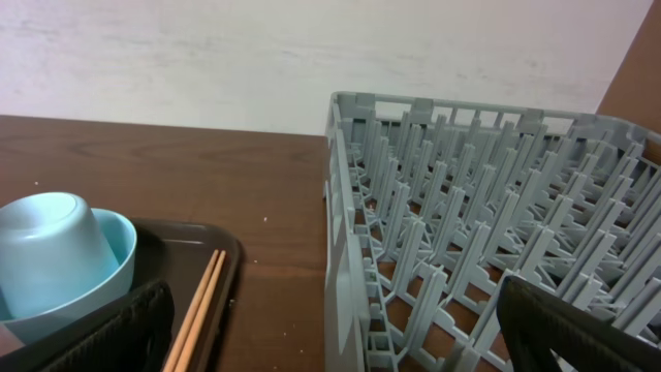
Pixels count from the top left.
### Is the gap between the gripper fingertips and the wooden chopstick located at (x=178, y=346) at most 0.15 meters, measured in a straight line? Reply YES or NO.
NO

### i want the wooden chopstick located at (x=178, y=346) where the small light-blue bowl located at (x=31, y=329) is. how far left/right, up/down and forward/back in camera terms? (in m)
0.078 to the left, 0.026 up, 0.031 back

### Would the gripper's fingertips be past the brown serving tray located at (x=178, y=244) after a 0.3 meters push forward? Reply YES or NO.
YES

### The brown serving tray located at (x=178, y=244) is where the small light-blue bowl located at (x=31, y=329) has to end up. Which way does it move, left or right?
right

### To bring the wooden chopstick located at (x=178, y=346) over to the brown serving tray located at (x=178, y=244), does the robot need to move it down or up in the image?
up

